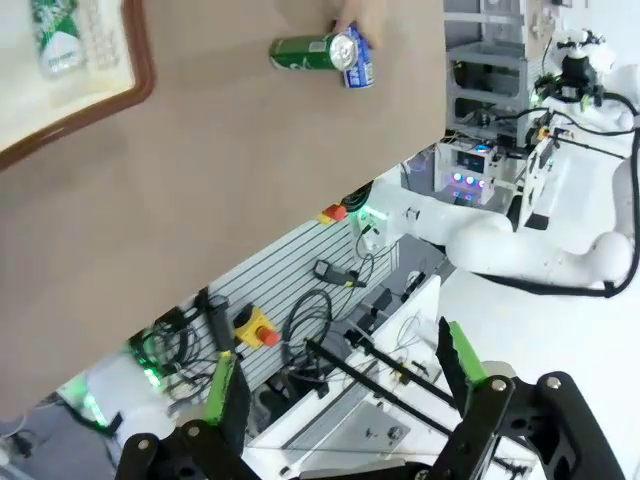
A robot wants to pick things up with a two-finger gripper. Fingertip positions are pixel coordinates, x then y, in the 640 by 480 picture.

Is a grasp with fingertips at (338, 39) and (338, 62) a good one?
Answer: No

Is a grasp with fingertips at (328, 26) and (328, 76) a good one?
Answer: Yes

